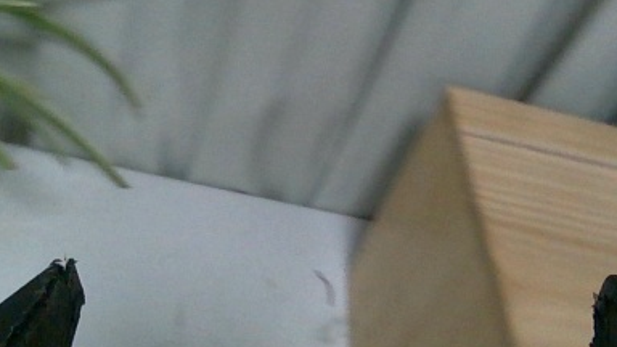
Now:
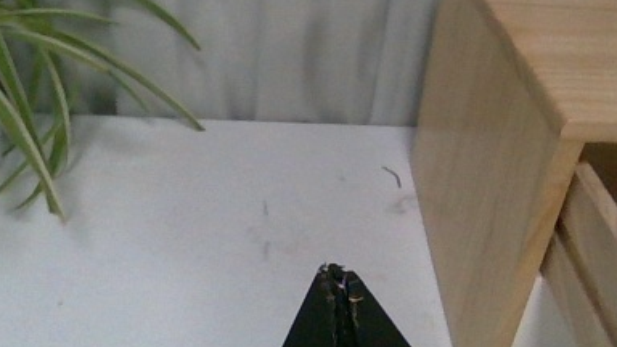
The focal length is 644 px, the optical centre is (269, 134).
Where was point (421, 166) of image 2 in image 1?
[359, 295]
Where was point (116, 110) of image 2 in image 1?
[30, 142]
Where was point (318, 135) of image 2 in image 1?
[254, 215]
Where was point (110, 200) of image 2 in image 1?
[1, 278]
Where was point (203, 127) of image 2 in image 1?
[126, 184]
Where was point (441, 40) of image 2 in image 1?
[413, 188]
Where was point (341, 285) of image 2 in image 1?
on the gripper
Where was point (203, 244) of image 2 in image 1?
out of view
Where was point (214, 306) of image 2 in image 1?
out of view
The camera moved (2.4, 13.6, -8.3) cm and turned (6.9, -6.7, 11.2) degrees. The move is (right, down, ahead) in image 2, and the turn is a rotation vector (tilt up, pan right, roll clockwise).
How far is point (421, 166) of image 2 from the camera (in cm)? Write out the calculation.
Match in image 1: (359, 295)
Lens distortion: small
With the camera's turn undone = (359, 295) rotated by (-6.9, 6.7, -11.2) degrees = (482, 356)
Disparity in y = 356 − 166 = 190 px
Pixels from centre = 356 − 134 = 222 px
Depth = (focal length × move down − pixels from centre × move ahead) ÷ disparity = (644 × 13.6 − 222 × (-8.3)) ÷ 190 = (8758.4 − (-1842.6)) ÷ 190 = 10601 ÷ 190 = 55.8 cm
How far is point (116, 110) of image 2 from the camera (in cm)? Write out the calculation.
Match in image 1: (30, 142)
Lens distortion: small
With the camera's turn undone = (30, 142) rotated by (-6.9, 6.7, -11.2) degrees = (123, 256)
Disparity in y = 256 − 110 = 146 px
Pixels from centre = 256 − 134 = 122 px
Depth = (focal length × move down − pixels from centre × move ahead) ÷ disparity = (644 × 13.6 − 122 × (-8.3)) ÷ 146 = (8758.4 − (-1012.6)) ÷ 146 = 9771 ÷ 146 = 66.9 cm
